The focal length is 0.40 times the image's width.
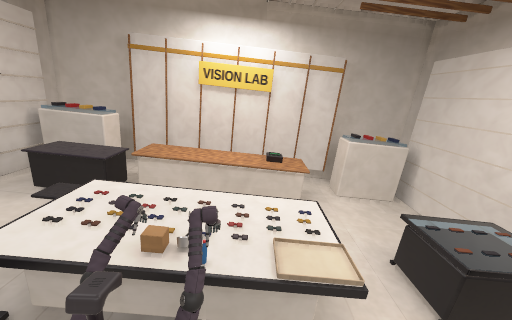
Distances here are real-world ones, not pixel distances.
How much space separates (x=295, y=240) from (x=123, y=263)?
1.466 m

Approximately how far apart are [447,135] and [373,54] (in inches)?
99.82

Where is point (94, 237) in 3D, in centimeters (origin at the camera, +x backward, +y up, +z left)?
(-191.3, -68.0, 141.6)

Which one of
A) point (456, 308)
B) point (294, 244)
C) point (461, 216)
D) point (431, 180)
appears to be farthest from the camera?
point (431, 180)

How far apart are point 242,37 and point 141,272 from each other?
5.306 metres

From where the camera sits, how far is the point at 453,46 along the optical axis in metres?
4.633

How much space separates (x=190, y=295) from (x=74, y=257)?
1377 mm

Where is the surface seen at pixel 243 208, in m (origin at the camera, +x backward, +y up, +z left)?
(-2.662, -0.592, 0.153)

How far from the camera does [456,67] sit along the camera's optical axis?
4266 millimetres

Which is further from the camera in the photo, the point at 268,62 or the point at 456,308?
the point at 268,62

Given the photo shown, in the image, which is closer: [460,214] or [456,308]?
[456,308]

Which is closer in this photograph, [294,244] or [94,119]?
[294,244]

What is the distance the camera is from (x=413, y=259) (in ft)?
9.098

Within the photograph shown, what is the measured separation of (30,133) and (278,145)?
5.741 m

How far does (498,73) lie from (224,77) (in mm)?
5032

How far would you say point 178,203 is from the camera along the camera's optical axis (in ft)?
8.593

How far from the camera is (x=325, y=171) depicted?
20.555ft

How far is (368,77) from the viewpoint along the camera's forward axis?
553.6 centimetres

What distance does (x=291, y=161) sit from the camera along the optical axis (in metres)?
4.896

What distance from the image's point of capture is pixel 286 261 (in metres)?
1.868

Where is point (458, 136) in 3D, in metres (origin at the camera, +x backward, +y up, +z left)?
(-4.076, 0.439, -3.784)

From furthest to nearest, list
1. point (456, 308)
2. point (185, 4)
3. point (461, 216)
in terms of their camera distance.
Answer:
point (185, 4) → point (461, 216) → point (456, 308)

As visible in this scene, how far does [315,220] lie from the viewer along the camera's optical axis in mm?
2585
